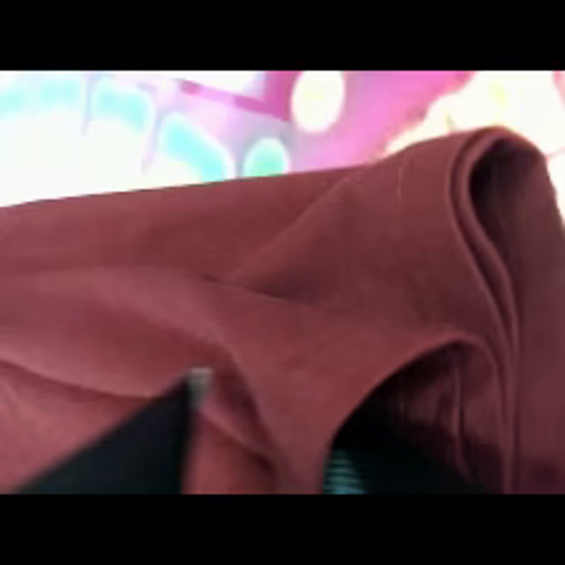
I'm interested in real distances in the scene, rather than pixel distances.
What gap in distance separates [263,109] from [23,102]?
20.2 centimetres

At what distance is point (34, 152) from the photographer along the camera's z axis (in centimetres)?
35.6

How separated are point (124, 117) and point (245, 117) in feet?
0.275

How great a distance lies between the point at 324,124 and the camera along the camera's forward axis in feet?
0.694

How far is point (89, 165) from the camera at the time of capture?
314 millimetres

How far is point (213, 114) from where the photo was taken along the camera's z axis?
0.250 metres

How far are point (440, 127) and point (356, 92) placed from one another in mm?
35

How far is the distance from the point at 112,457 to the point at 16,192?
0.273m

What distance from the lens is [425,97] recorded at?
185mm

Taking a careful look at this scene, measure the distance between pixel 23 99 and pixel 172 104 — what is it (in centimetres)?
14.5

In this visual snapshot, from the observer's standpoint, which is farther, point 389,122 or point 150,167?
point 150,167

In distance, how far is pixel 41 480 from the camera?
0.141 meters

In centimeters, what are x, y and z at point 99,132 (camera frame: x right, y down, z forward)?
(-7.7, -9.6, 30.7)

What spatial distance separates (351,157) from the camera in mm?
204

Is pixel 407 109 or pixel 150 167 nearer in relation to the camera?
pixel 407 109

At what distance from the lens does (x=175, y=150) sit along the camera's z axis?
0.877 feet

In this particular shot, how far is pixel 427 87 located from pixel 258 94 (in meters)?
0.073

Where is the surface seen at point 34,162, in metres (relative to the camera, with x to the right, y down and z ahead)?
(-0.130, -0.093, 0.356)

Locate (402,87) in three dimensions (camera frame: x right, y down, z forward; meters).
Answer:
(0.052, -0.075, 0.190)

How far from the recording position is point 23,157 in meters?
0.364
